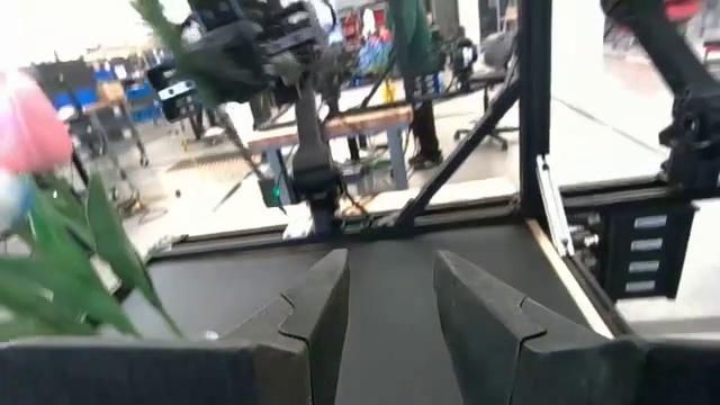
The distance from the camera to the spot at <209, 70> comes out to 30.8 cm.
As for the spot at <631, 29> and the spot at <424, 125>, the farther away is the spot at <424, 125>.
The spot at <447, 298> sits 9.2 cm from the camera.
